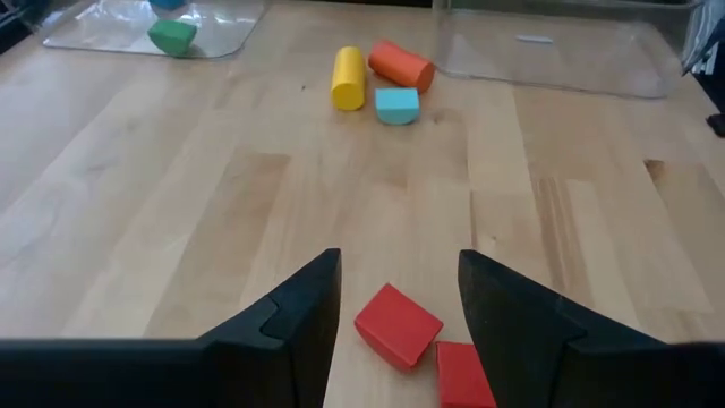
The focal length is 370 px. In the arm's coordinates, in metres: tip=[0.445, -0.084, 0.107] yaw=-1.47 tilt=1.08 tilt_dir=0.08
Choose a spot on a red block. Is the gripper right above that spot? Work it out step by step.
Red block: at (397, 324)
Where the gripper would land: (378, 382)
Offset right in the image: about 0.009 m
Offset up in the image: about 0.022 m
Image right, in the arm's axes = (cos(yaw), sin(yaw)) = (cos(-1.47), sin(-1.47)) = (0.101, -0.995)
Image up, in the arm's axes = (-sin(yaw), cos(yaw)) = (0.995, 0.101)
Move = offset right * image right + offset up * image up = 0.009 * (0.101, -0.995) + 0.022 * (0.995, 0.101) = (0.023, -0.007) m
Target = tip + move = (0.445, -0.084) + (0.023, -0.007) = (0.468, -0.091) m
Distance to move = sqrt(0.023^2 + (-0.007)^2) = 0.024 m
Lined up (within 0.02 m)? 0.024 >= 0.02, so no
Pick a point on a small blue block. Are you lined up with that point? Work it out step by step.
Small blue block: at (397, 100)
Where the gripper would land: (378, 382)
Offset right in the image: about 0.020 m
Offset up in the image: about 0.216 m
Image right, in the arm's axes = (cos(yaw), sin(yaw)) = (cos(-1.47), sin(-1.47)) = (0.101, -0.995)
Image up, in the arm's axes = (-sin(yaw), cos(yaw)) = (0.995, 0.101)
Move = offset right * image right + offset up * image up = 0.020 * (0.101, -0.995) + 0.216 * (0.995, 0.101) = (0.217, 0.002) m
Target = tip + move = (0.445, -0.084) + (0.217, 0.002) = (0.662, -0.082) m
Distance to move = sqrt(0.217^2 + 0.002^2) = 0.217 m
Lined up (within 0.02 m)? 0.217 >= 0.02, so no
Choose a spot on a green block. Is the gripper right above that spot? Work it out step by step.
Green block: at (172, 33)
Where the gripper would land: (378, 382)
Offset right in the image: about -0.206 m
Offset up in the image: about 0.323 m
Image right, in the arm's axes = (cos(yaw), sin(yaw)) = (cos(-1.47), sin(-1.47)) = (0.101, -0.995)
Image up, in the arm's axes = (-sin(yaw), cos(yaw)) = (0.995, 0.101)
Move = offset right * image right + offset up * image up = -0.206 * (0.101, -0.995) + 0.323 * (0.995, 0.101) = (0.301, 0.238) m
Target = tip + move = (0.445, -0.084) + (0.301, 0.238) = (0.746, 0.154) m
Distance to move = sqrt(0.301^2 + 0.238^2) = 0.384 m
Lined up (within 0.02 m)? 0.384 >= 0.02, so no
